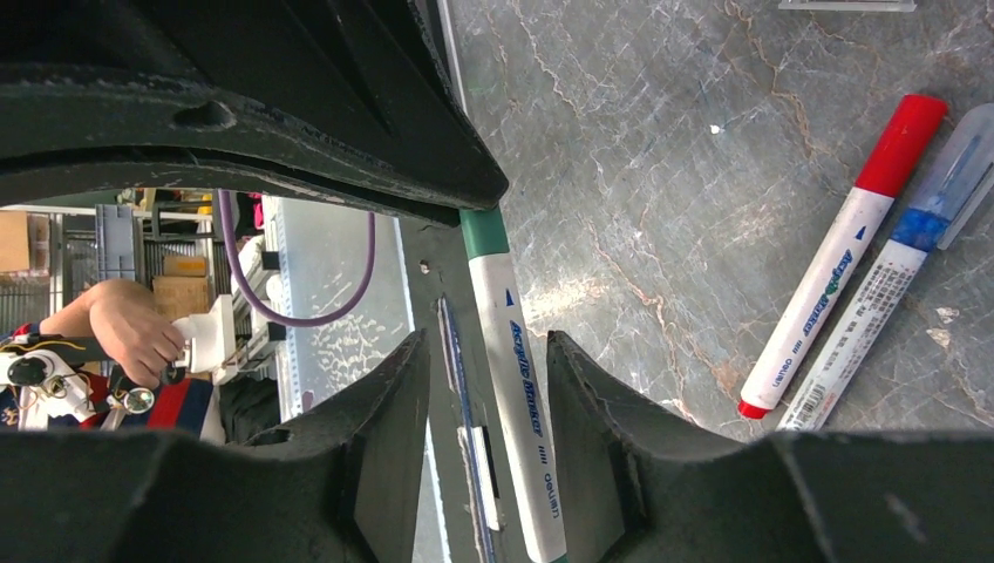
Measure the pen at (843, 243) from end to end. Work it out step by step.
Real span ≈ 12.2 cm
Edge pixels: (743, 416), (929, 97)
Apparent span = √((929 - 743)² + (416 - 97)²) = 369 px
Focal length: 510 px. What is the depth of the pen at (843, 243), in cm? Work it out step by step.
Distance = focal length × real span / apparent span = 510 × 12.2 / 369 = 16.9 cm
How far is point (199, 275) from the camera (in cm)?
341.8
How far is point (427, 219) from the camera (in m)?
0.142
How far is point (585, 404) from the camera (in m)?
0.090
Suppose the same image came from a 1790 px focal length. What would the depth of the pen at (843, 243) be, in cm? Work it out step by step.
Distance = focal length × real span / apparent span = 1790 × 12.2 / 369 = 59.2 cm
